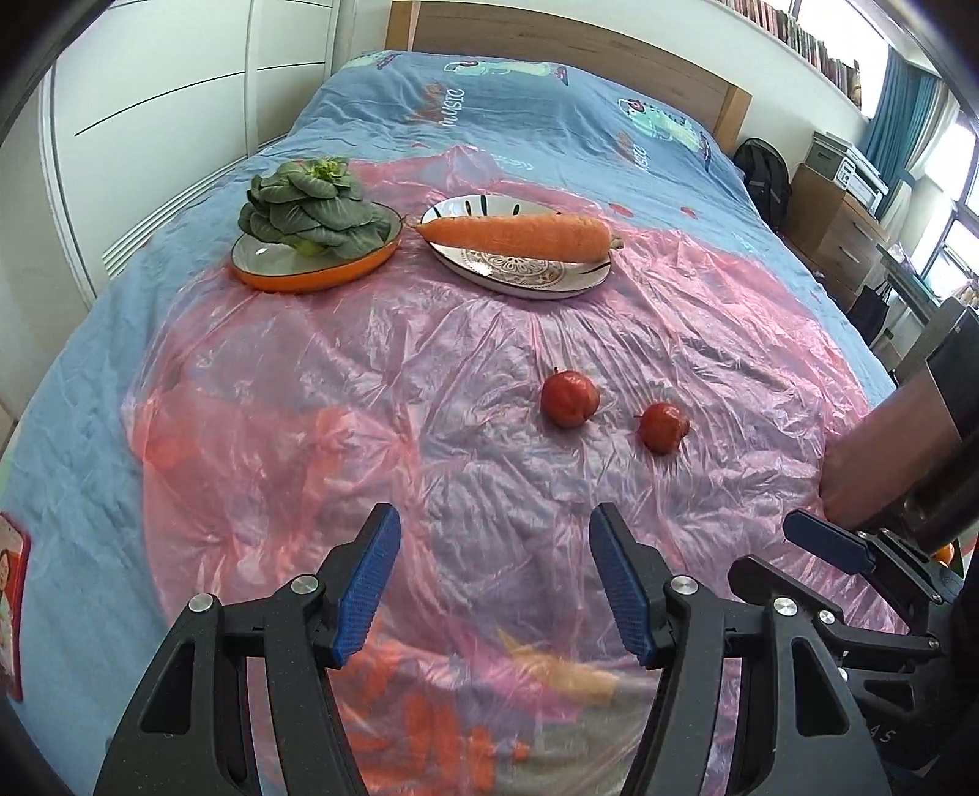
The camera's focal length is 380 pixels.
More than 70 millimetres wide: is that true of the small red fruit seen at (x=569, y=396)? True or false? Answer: false
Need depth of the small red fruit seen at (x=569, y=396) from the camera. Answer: 21.8 centimetres
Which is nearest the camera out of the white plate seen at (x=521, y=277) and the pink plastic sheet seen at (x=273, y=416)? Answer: the pink plastic sheet
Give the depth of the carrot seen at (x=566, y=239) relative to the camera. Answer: 31.7 centimetres
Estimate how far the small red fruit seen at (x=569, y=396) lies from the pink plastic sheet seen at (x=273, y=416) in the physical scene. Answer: 17.0 centimetres
